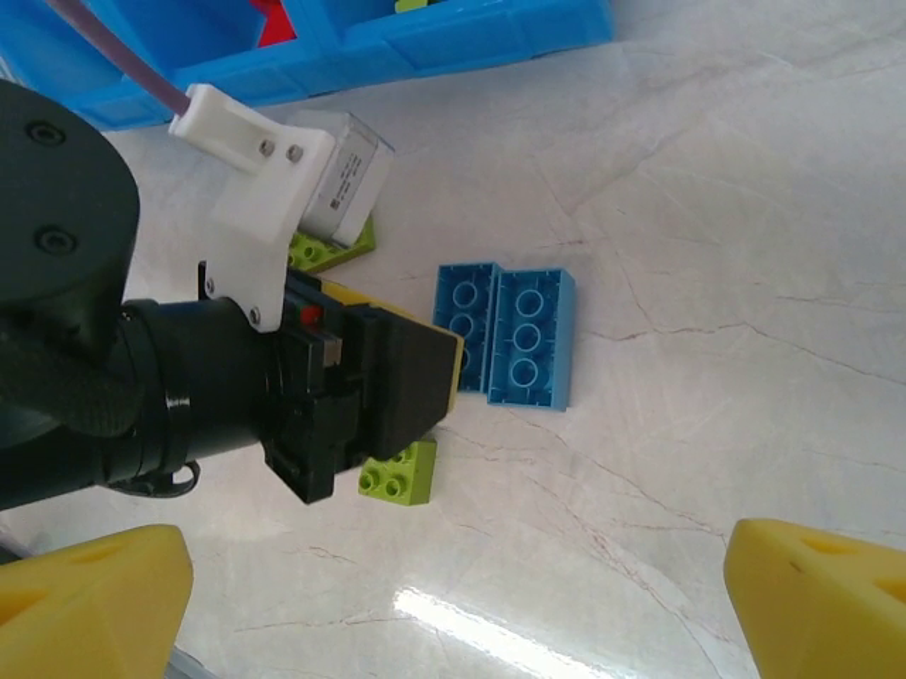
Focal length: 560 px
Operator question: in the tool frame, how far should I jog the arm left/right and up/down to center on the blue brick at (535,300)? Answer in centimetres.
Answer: 3.9cm to the right, 2.5cm down
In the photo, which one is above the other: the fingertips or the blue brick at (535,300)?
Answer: the blue brick at (535,300)
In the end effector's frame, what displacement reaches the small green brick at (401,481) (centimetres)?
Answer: 2.4cm to the left, 10.8cm down, 14.4cm forward
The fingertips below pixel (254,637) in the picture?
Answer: no
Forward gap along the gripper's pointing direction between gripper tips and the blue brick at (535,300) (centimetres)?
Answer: around 17.5cm
